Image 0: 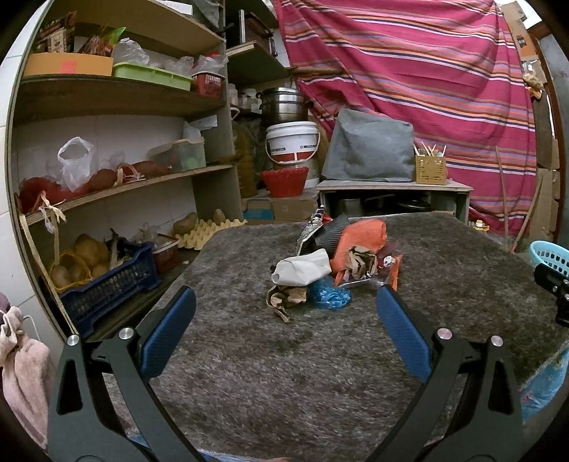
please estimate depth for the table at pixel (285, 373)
Approximately 19 cm
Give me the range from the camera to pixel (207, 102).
Approximately 76 cm
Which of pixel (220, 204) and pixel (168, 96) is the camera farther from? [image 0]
Pixel (220, 204)
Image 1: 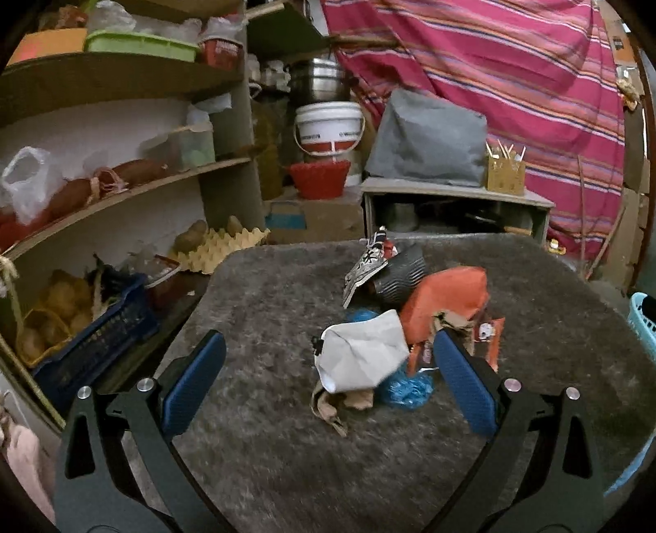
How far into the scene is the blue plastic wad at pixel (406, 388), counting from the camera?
Approximately 20 cm
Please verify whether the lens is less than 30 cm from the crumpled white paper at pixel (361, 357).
Yep
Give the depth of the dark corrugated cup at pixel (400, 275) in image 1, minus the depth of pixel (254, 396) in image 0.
15 cm
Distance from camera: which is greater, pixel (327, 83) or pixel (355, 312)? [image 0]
Pixel (327, 83)
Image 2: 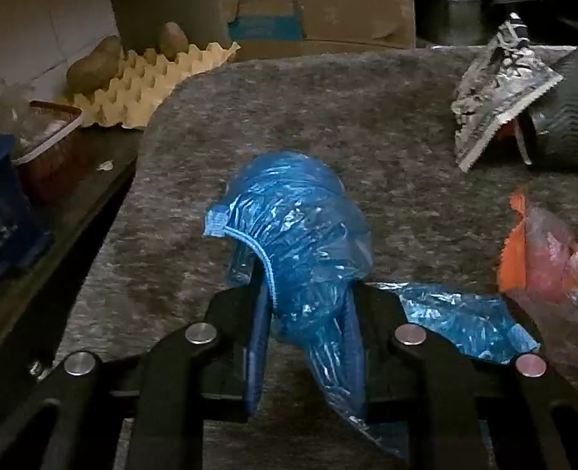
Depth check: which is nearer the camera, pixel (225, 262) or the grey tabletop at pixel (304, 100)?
Pixel (225, 262)
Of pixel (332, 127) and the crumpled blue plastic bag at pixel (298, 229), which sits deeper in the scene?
Pixel (332, 127)
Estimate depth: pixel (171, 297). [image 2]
Approximately 20 cm
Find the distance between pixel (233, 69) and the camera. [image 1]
Approximately 58 cm
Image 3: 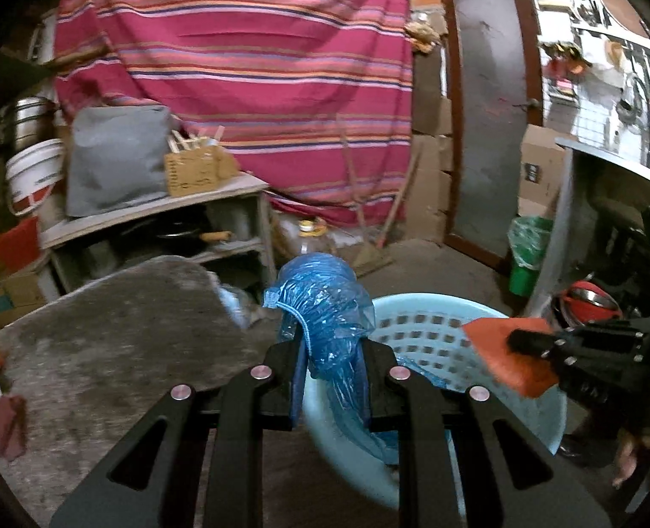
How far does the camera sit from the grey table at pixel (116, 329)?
Approximately 25 cm
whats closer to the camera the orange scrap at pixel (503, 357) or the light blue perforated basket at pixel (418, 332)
The orange scrap
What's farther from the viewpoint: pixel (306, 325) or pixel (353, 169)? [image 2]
Pixel (353, 169)
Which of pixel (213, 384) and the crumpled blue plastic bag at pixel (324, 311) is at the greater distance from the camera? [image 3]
Pixel (213, 384)
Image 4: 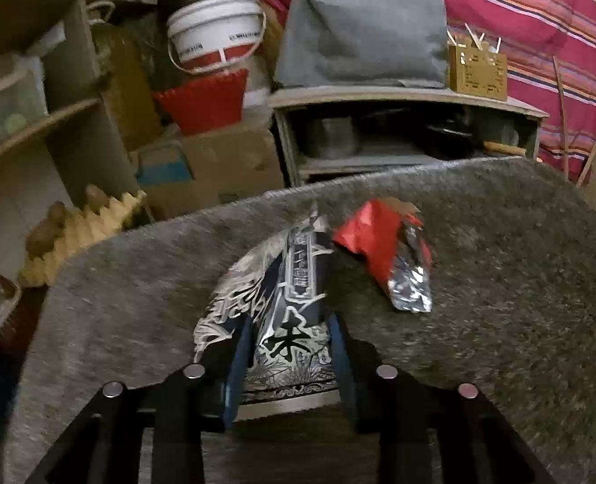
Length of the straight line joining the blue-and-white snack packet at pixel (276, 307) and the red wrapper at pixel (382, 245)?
Approximately 9 cm
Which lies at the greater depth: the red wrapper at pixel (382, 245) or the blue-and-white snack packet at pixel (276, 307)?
The red wrapper
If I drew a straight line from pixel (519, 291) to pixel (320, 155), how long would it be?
Approximately 66 cm
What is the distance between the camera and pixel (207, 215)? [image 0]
Approximately 105 cm
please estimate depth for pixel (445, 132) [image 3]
Approximately 132 cm
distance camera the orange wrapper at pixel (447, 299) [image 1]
Approximately 24 cm
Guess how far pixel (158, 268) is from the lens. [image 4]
Approximately 22 cm
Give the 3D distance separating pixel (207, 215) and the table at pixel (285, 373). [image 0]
Approximately 97 cm
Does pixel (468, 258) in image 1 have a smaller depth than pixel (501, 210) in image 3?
Yep
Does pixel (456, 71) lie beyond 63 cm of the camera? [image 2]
Nope
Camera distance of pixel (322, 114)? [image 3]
Approximately 111 cm
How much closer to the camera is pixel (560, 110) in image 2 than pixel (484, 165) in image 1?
57 cm
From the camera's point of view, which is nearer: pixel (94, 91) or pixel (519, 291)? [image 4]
Pixel (519, 291)
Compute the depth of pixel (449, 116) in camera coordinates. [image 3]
Approximately 125 cm
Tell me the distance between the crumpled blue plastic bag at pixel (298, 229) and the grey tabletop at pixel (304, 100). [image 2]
Approximately 25 cm
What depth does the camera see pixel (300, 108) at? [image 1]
Approximately 94 cm
